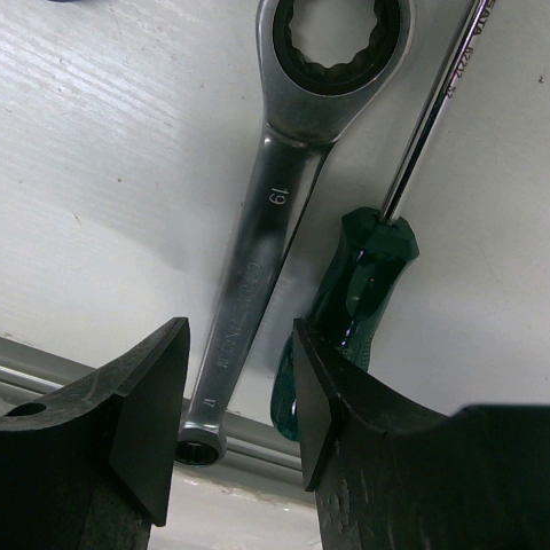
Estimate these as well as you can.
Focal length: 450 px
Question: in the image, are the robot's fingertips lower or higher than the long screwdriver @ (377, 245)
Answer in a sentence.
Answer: In the image, the robot's fingertips appear lower than the long screwdriver @ (377, 245).

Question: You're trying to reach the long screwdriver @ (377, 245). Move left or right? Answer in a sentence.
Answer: To reach the long screwdriver @ (377, 245), the hand has to go right.

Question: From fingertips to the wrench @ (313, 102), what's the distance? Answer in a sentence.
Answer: The gap between the jaw tips and the wrench @ (313, 102) is about 75 mm.

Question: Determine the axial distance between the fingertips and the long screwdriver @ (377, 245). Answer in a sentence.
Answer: The forward distance from the fingertips along the approach axis to the long screwdriver @ (377, 245) is 10 mm.

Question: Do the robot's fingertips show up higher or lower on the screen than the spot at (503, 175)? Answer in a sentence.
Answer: In the picture, the robot's fingertips appear lower than the spot at (503, 175).

